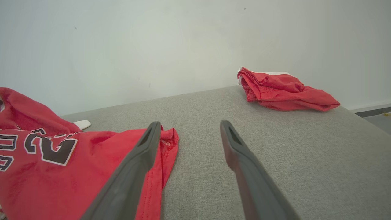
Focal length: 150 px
**What's the range from the camera to the hem at (168, 143)? Tell me briefly.**
Depth: 0.230m.

**Checking: how far is the surface at (339, 78) from my camera right now? Tell me briefly.**
Maybe 0.602m.

**Is the surface at (114, 92) at less than 1.2m from the camera? (Y/N)**
Y

